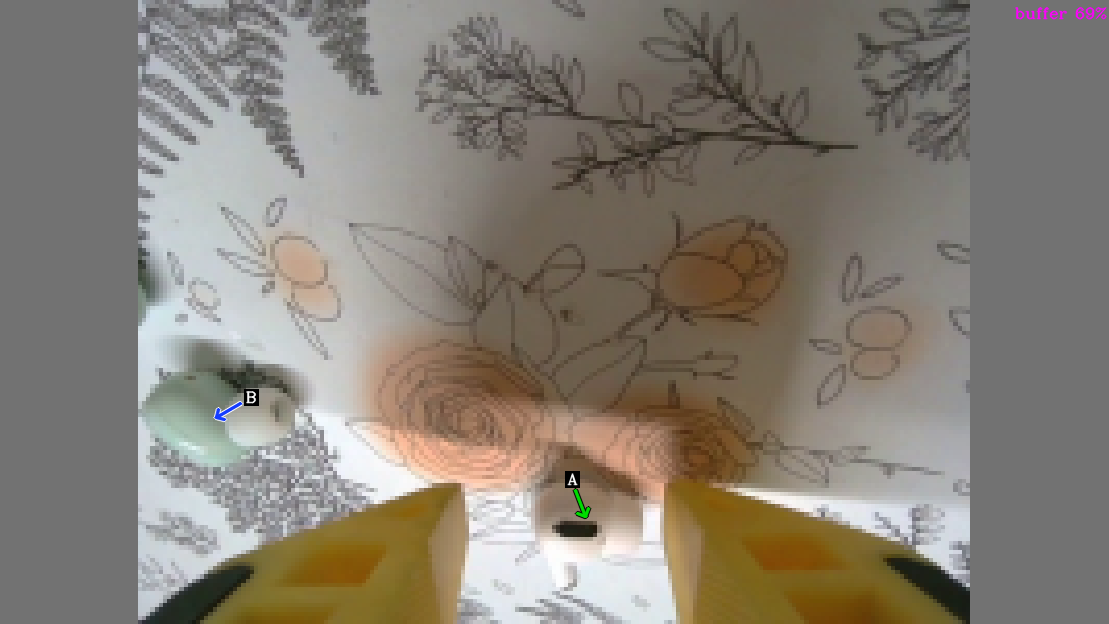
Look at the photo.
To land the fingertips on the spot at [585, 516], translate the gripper 0.4cm to the right, 0.3cm down and 0.0cm back.
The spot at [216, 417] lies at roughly 10.0cm from the camera.
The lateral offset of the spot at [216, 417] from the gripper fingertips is 6.9cm to the left.
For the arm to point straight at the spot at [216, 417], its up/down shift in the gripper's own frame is 1.0cm up.
